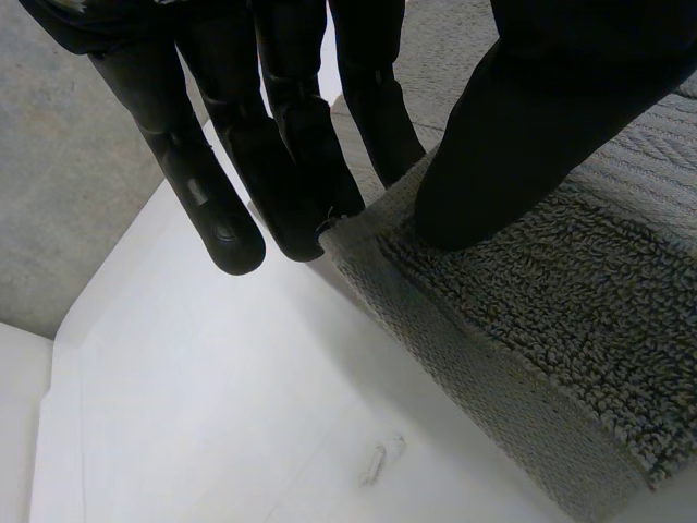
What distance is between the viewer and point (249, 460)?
0.211m

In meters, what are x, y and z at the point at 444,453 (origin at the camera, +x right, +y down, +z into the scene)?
(0.034, 0.067, 0.151)

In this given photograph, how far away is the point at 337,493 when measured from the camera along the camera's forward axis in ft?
0.561

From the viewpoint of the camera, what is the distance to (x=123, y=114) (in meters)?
0.568

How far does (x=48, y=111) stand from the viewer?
0.527m

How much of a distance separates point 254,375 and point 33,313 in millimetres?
524

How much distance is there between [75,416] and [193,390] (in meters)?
0.194

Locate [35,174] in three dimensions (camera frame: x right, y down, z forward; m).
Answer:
(-0.402, -0.116, 0.542)

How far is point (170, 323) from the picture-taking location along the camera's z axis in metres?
0.349

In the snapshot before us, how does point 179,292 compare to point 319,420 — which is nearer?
point 319,420

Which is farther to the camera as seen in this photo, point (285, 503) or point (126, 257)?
point (126, 257)

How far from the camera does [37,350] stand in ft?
1.837

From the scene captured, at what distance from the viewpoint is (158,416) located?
11.39 inches

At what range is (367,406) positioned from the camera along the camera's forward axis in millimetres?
182

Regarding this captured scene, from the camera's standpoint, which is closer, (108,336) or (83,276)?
(108,336)

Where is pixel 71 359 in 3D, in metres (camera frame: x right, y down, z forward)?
(-0.319, 0.108, 0.487)

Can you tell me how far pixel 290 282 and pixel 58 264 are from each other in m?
0.490

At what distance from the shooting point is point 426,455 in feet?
0.510

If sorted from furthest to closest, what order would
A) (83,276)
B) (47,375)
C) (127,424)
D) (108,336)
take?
(83,276)
(47,375)
(108,336)
(127,424)

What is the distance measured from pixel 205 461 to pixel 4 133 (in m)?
0.513

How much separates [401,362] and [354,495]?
0.055 metres

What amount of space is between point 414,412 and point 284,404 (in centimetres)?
7.6

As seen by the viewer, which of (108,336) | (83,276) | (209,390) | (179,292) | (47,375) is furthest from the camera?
(83,276)
